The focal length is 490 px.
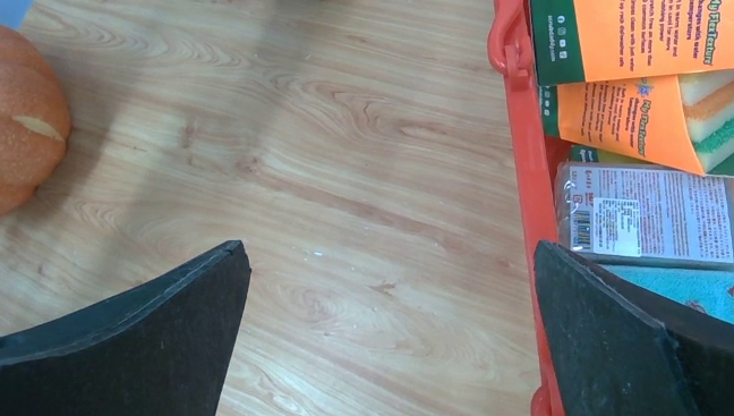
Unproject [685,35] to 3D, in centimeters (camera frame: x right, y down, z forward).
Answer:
(17.5, -9.4, 25.4)

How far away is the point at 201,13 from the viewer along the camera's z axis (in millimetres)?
589

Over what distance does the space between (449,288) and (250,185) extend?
23.1 cm

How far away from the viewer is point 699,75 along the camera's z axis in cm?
26.7

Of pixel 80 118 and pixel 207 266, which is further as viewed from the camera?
pixel 80 118

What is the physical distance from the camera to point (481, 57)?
1.590 ft

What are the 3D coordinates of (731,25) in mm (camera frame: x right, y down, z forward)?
(193, -97, 244)

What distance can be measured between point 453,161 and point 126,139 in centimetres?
37.8

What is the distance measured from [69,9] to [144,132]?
23.3cm

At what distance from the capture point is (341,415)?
17.23 inches

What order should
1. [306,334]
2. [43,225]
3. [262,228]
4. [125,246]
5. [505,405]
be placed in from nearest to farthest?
[505,405] → [306,334] → [262,228] → [125,246] → [43,225]

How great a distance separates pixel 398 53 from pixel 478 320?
28.2 cm

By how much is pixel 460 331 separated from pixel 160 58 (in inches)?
18.33

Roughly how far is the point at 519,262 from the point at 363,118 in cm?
21.1

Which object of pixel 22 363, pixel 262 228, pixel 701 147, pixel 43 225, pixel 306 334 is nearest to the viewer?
pixel 22 363

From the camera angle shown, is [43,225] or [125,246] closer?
[125,246]

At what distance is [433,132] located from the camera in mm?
479

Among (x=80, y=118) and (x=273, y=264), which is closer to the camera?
(x=273, y=264)

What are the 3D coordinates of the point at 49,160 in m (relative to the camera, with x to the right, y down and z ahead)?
(-0.339, -0.051, 0.530)

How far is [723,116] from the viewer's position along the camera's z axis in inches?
10.88

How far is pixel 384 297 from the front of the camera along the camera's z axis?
0.453 meters

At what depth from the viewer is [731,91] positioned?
0.912 feet

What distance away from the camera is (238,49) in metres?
0.562
